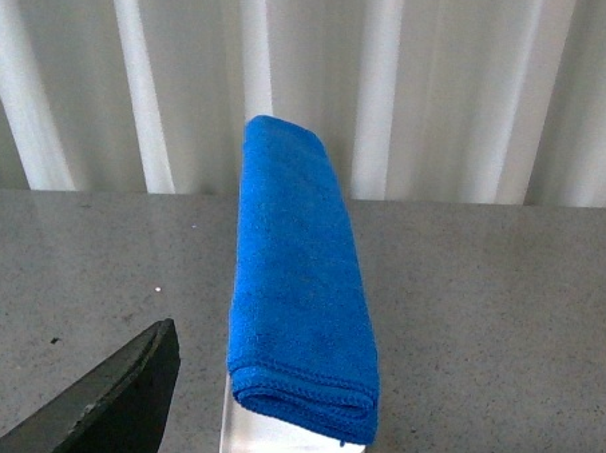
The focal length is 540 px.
Q1. Should the white tray at <256, 440> go left or right, in this view, to end up in line with the gripper?
A1. Right.

Q2. Toward which side edge of the image should the bright blue towel at <301, 340> be moved to line up with the gripper?
A2. Right.

Q3. Picture the gripper moving 40 centimeters forward the way it points: would its fingertips end up past the white tray at <256, 440>? Yes or no?
A3. Yes.

Q4. In the image, should the white tray at <256, 440> move up or down to reach the bright blue towel at <301, 340>?
A4. Up.

